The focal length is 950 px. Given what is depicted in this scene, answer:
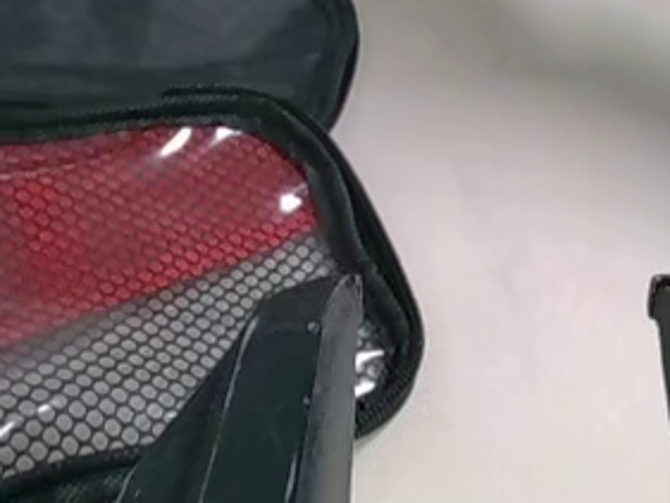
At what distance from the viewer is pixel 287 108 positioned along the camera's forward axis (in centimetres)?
28.9

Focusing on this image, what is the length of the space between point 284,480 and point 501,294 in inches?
7.74

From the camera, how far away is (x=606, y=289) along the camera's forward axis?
26.2 cm

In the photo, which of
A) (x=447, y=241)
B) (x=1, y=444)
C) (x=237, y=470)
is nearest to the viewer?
(x=237, y=470)

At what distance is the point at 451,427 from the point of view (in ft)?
0.741

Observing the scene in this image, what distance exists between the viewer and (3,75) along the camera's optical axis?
29.5 cm

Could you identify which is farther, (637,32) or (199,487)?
(637,32)

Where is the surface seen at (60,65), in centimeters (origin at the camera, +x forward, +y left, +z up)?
(30.1, 8.5, 5.8)

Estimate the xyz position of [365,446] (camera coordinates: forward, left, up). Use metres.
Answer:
(0.220, -0.008, -0.045)

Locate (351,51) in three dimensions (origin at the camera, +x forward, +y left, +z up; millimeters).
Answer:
(325, -6, 69)

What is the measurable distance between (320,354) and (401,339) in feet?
0.526

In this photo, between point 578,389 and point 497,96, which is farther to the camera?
point 497,96

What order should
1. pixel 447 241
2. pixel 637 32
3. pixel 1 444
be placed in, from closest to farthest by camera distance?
1. pixel 1 444
2. pixel 447 241
3. pixel 637 32

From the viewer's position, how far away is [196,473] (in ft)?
0.229

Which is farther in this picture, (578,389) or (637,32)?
(637,32)

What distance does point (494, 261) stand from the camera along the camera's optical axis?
0.265 m

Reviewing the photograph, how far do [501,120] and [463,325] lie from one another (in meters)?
0.092

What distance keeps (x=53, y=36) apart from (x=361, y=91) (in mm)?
101

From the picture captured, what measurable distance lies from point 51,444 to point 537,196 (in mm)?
156

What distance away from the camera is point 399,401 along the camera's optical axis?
0.744 ft

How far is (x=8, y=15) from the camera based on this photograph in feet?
1.043

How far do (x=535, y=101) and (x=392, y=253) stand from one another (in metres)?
0.100

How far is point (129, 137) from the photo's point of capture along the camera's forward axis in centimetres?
28.2
